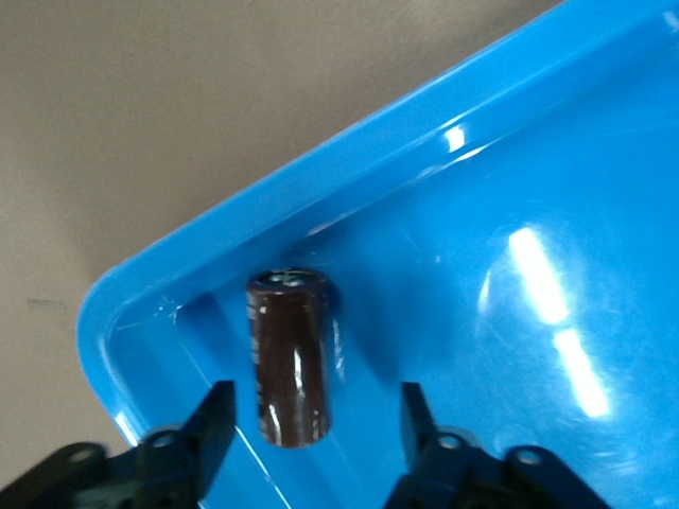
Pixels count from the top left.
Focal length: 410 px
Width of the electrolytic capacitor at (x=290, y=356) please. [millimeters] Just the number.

23

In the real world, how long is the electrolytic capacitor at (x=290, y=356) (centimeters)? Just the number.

6.3

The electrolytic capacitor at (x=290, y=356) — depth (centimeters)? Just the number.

13.8

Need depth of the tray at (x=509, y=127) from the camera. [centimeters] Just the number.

13.6

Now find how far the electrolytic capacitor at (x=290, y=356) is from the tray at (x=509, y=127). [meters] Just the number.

0.106

